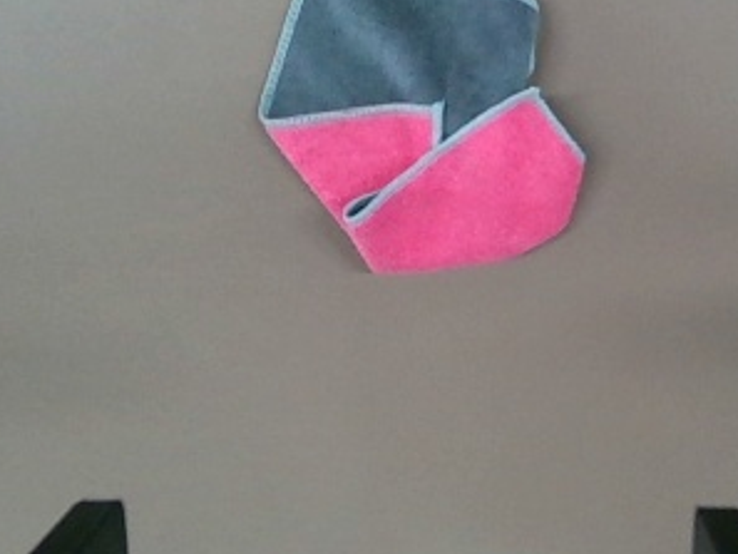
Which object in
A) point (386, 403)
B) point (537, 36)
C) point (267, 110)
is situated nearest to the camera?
point (537, 36)

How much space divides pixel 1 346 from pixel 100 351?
2.41 inches

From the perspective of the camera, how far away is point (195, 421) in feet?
2.05

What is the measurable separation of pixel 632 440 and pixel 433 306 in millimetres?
150

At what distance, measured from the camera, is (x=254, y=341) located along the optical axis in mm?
605

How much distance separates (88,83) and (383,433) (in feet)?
0.90

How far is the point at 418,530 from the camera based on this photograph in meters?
0.63

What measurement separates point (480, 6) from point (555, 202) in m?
0.12

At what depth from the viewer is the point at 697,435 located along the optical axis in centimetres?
59.0

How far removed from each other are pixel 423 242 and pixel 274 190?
0.312 ft

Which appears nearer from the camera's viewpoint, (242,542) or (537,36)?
(537,36)

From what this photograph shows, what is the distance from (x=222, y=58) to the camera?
1.834ft

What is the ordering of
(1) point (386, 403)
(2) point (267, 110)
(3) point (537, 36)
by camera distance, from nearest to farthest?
1. (3) point (537, 36)
2. (2) point (267, 110)
3. (1) point (386, 403)

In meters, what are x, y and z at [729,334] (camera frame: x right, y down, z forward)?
(0.219, 0.035, 0.569)

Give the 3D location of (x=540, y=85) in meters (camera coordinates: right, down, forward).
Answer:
(0.099, -0.111, 0.541)

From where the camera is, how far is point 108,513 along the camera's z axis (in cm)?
15.2

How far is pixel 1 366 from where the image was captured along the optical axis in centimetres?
62.8

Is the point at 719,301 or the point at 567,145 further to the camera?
the point at 719,301

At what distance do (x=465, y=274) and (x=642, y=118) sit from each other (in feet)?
0.46

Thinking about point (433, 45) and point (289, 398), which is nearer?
point (433, 45)

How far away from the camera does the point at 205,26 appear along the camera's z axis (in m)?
0.56

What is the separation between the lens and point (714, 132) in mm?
537

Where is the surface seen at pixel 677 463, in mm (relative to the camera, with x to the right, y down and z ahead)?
(193, 116, 597)
